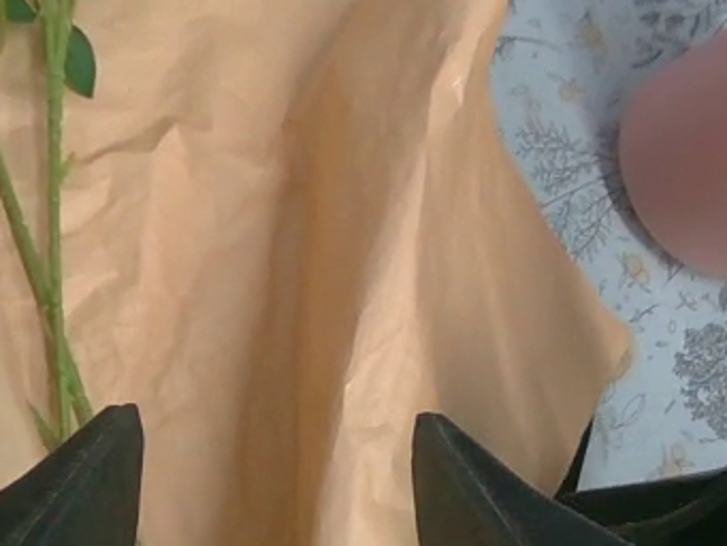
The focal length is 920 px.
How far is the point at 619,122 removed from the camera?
19.92 inches

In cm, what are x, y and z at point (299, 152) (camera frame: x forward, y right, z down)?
(42.3, -3.1, -5.5)

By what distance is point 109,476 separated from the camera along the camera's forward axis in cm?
11.3

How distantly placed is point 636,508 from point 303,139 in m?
0.210

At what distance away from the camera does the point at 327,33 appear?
0.450 meters

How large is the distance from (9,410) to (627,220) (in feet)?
1.137

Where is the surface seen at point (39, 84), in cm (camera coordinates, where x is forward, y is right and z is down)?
(38.9, -14.0, -8.1)

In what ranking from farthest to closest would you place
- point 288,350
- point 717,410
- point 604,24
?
point 604,24 > point 717,410 > point 288,350

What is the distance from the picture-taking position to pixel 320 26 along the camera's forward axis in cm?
45.0

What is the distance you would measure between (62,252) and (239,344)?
8.4 centimetres

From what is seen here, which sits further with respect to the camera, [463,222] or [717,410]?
[717,410]

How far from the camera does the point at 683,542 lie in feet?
0.833

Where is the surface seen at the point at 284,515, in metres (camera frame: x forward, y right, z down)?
(0.382, -0.034, 0.102)

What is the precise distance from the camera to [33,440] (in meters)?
0.252

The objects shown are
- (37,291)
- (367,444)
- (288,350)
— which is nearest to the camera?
(367,444)

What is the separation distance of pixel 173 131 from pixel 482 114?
0.135m

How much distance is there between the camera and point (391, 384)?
315 millimetres

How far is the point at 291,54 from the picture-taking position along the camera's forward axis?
0.440 metres

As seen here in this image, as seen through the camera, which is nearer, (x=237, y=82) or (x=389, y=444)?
(x=389, y=444)

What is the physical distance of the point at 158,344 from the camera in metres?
0.381

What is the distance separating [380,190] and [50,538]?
10.36 inches

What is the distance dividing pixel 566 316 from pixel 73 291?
229 millimetres

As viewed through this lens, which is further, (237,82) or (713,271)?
(713,271)
